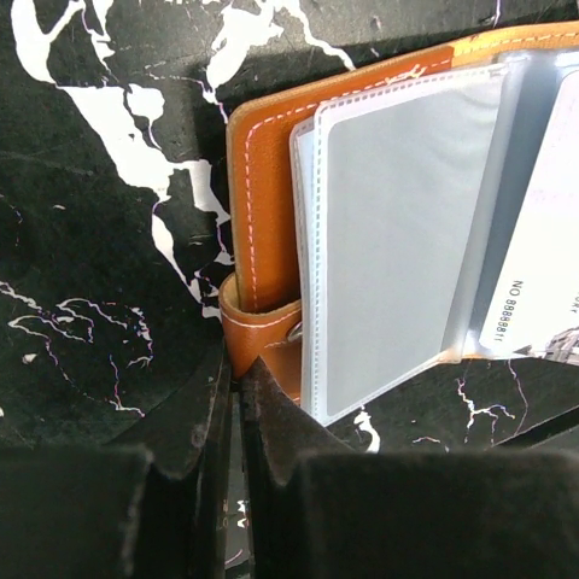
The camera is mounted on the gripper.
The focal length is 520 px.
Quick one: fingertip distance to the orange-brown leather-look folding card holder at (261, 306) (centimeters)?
Approx. 3.0 centimeters.

